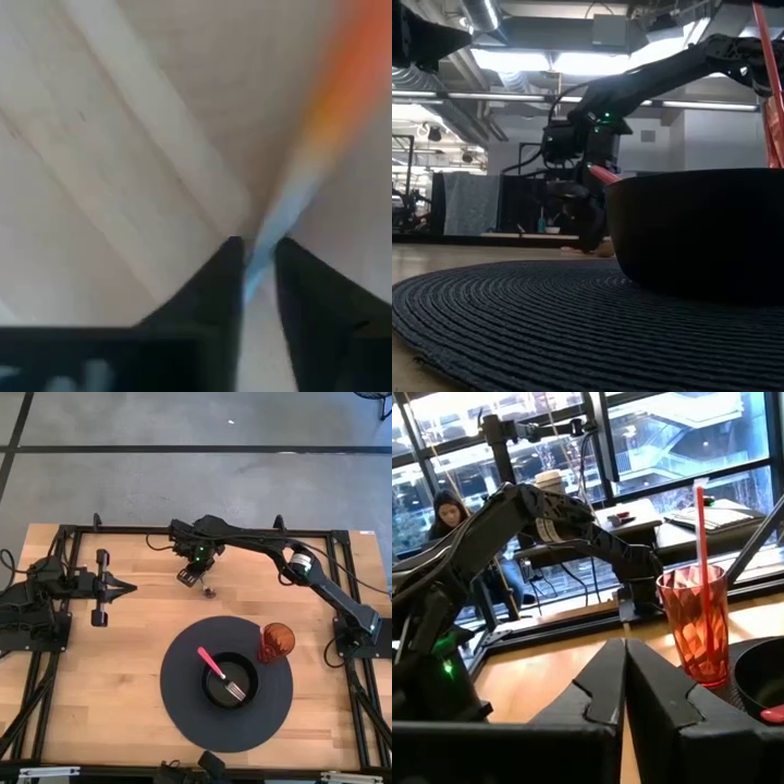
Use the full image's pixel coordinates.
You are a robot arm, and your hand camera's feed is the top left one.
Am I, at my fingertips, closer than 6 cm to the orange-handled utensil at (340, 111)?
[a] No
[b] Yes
[b]

